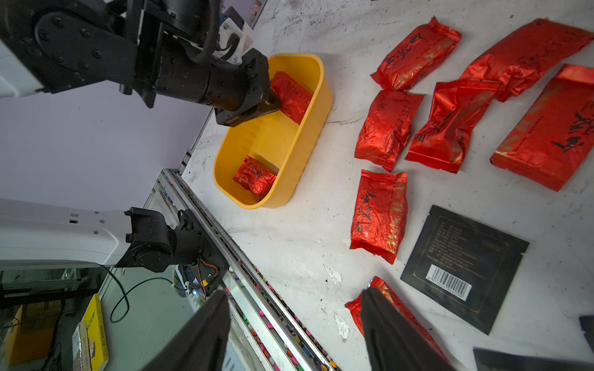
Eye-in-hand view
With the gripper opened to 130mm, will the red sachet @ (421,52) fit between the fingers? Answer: Yes.
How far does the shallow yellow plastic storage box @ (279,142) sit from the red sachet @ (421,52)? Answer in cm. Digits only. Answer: 24.6
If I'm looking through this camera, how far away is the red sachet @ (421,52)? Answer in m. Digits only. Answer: 0.266
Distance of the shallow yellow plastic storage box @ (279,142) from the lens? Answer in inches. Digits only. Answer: 15.6
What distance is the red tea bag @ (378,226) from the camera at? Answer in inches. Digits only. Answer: 9.6
